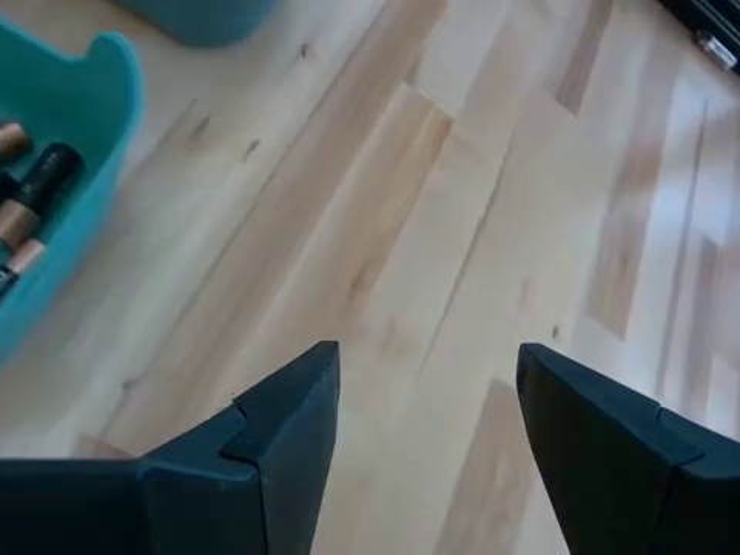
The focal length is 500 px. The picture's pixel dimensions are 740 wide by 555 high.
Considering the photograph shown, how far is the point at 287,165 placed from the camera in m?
0.275

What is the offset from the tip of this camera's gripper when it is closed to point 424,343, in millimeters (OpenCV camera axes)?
(17, 16, 170)

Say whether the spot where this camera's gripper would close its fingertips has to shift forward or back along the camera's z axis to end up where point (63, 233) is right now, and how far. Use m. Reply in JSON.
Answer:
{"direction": "forward", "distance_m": 0.041}

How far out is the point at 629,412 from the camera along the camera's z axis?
71 mm

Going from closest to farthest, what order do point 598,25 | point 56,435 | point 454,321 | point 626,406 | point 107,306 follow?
point 626,406
point 56,435
point 107,306
point 454,321
point 598,25

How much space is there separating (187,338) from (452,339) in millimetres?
143

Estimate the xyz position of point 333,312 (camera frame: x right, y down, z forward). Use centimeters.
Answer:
(-1.9, 1.8, 26.2)

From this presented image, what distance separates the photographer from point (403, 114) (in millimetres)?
318

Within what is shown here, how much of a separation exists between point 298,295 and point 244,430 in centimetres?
19.2

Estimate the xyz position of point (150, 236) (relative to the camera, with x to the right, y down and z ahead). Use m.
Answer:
(-0.103, -0.019, 0.237)

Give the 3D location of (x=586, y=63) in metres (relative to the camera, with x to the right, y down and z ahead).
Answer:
(0.182, -0.179, 0.412)

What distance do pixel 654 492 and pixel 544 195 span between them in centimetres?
31.4

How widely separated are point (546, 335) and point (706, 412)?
0.154m

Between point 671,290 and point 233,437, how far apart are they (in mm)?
399

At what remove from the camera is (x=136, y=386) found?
217 mm

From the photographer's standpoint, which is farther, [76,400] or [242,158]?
[242,158]

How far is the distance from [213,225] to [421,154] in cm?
13.8

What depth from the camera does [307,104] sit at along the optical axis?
0.292 meters

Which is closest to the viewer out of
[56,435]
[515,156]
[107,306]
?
[56,435]

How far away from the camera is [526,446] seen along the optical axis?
28.6 centimetres

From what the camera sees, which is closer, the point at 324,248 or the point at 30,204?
the point at 30,204

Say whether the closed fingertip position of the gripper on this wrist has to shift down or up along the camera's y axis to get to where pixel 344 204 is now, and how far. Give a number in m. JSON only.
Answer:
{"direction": "up", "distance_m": 0.061}

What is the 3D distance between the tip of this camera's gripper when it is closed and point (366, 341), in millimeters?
157

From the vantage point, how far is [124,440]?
210 mm

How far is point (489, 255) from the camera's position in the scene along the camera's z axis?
31.4 cm

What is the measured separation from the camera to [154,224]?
239 millimetres

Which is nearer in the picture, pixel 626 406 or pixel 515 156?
pixel 626 406
